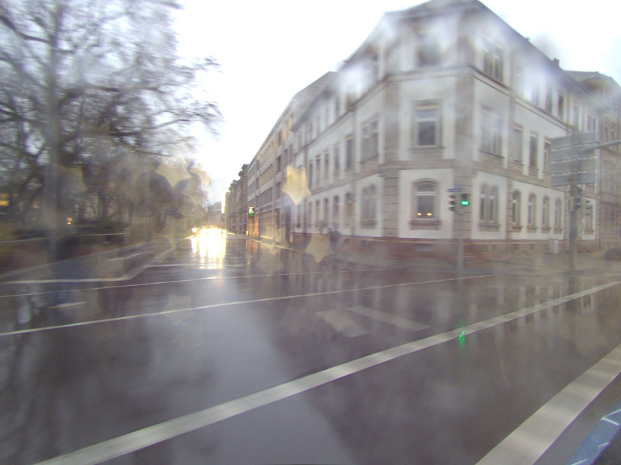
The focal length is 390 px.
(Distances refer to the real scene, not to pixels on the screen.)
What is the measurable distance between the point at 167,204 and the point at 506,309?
4720 cm

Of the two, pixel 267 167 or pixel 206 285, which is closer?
pixel 206 285

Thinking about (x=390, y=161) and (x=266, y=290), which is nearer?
(x=266, y=290)

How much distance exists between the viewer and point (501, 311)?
2101cm

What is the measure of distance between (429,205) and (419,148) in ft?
9.16

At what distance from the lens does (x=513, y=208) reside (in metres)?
21.9

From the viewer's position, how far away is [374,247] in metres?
21.8

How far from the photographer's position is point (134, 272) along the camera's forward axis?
12.2m

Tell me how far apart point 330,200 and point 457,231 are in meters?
12.9

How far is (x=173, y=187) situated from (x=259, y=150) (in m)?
20.4

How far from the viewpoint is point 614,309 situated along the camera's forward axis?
7.76 metres

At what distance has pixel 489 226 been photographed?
20324 mm

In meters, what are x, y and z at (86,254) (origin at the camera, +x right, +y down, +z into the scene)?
(-10.07, 0.96, 17.21)

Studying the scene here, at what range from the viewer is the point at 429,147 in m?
19.3

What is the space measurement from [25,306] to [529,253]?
25281 millimetres

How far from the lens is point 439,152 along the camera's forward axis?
63.0ft

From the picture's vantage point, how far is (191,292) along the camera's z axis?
8.50 meters

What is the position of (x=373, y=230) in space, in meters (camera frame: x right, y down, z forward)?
(3.60, -0.09, 21.90)

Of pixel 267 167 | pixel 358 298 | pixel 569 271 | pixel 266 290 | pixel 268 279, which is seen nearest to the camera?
pixel 266 290

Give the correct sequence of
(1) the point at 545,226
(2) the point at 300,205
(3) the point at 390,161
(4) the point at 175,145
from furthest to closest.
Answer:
(2) the point at 300,205, (4) the point at 175,145, (1) the point at 545,226, (3) the point at 390,161

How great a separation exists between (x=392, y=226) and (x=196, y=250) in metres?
11.5

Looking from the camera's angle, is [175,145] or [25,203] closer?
[175,145]

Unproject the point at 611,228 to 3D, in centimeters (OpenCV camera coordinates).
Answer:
(2782, -34, 3602)
